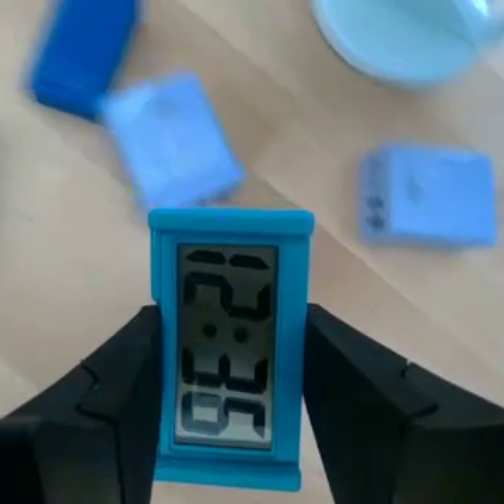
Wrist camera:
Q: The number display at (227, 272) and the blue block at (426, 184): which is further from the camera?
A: the blue block
